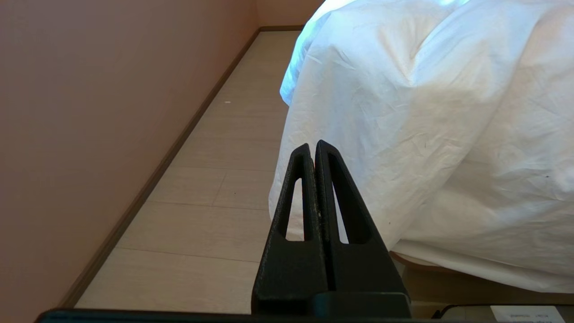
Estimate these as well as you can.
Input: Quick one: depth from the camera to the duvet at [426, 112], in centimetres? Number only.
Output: 29
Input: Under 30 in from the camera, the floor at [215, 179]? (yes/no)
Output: No
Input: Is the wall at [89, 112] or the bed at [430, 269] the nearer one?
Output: bed
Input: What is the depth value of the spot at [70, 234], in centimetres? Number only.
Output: 77
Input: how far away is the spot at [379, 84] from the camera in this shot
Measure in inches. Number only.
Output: 12
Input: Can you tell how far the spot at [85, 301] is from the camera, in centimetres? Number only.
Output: 80
